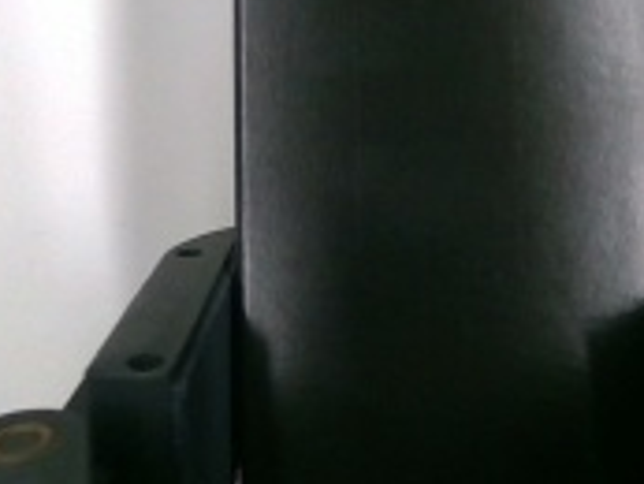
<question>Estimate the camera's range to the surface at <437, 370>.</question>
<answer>0.082m</answer>
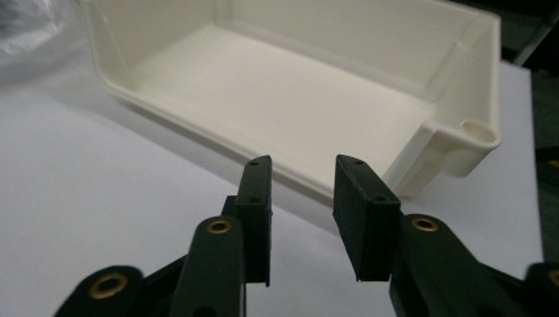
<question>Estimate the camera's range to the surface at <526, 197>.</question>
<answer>0.230m</answer>
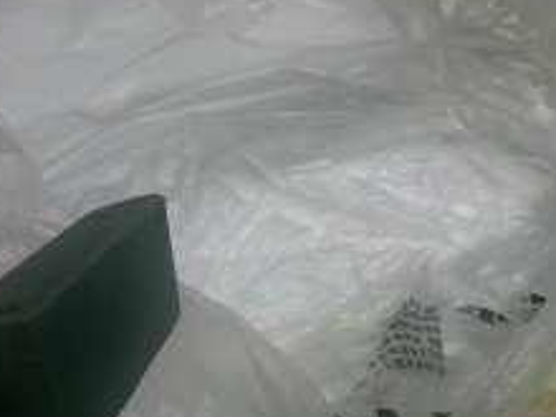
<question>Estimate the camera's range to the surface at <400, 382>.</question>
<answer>0.154m</answer>
